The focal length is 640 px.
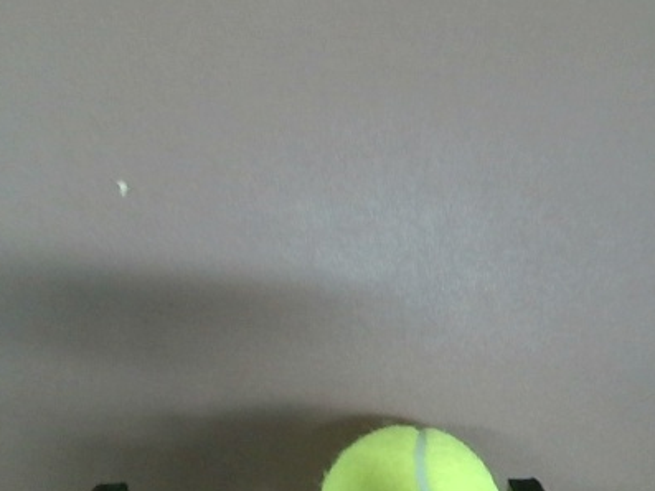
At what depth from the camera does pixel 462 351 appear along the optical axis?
0.257 m

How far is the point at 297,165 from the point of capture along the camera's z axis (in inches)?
10.19

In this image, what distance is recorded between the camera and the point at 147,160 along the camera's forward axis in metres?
0.257

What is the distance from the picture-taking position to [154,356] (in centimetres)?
25.2

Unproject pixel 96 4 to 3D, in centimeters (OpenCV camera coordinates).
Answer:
(-9.1, -9.5, 25.9)

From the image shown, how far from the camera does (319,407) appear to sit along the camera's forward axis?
0.254 metres

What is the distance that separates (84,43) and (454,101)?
14.9 centimetres

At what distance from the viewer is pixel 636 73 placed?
0.876 ft

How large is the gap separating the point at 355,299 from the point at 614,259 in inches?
4.36

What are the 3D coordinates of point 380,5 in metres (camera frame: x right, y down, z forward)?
(0.022, -0.098, 0.264)

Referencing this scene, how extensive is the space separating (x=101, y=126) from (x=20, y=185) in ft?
0.126

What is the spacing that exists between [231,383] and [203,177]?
0.082m

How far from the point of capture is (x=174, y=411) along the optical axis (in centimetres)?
25.2

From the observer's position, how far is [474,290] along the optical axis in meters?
0.259

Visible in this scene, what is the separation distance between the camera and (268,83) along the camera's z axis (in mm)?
260

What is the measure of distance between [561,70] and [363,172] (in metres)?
0.095

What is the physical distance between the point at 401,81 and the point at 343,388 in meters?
0.127

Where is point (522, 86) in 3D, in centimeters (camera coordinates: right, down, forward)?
(8.1, -6.7, 26.5)
